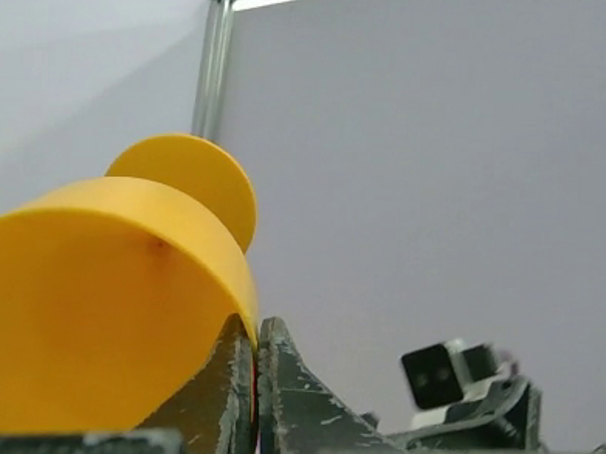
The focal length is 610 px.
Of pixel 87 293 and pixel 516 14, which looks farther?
pixel 516 14

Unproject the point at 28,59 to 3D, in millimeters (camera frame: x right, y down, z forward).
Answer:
(-351, -215, 755)

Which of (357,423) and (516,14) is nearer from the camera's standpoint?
(357,423)

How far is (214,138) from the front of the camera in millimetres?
1046

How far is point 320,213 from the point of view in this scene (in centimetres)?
92.5

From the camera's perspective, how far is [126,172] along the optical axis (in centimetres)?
26.4

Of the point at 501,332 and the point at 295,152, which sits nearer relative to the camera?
the point at 501,332

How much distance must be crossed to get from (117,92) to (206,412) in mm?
875

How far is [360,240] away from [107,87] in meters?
0.431

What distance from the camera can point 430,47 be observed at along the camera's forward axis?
2.919 feet

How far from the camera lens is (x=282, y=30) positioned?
1.019m

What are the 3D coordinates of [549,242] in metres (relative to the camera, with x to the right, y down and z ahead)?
(0.301, 0.020, 0.767)

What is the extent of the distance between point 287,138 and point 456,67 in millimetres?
273

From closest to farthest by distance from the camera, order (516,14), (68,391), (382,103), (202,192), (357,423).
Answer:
(357,423) → (68,391) → (202,192) → (516,14) → (382,103)

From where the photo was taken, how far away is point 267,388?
3.84 inches

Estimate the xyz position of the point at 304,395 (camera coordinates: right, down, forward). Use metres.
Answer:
(0.000, 0.026, 0.093)

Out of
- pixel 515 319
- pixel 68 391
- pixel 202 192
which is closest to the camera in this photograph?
pixel 68 391

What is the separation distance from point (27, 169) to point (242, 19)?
487mm

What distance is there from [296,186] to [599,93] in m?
0.424

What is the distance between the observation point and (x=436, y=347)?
41.4 centimetres

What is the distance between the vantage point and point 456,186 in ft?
2.735

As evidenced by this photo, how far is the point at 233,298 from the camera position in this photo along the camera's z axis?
0.415ft

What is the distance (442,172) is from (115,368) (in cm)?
72.4
